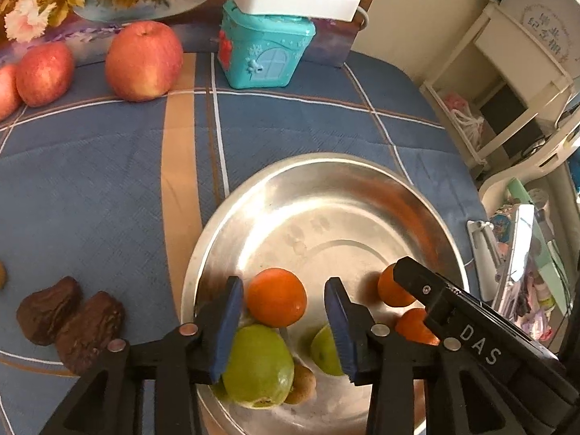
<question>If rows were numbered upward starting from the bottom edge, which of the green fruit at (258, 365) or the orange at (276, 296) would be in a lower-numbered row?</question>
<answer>the green fruit</answer>
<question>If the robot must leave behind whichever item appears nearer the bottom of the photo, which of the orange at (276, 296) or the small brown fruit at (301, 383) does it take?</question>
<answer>the orange</answer>
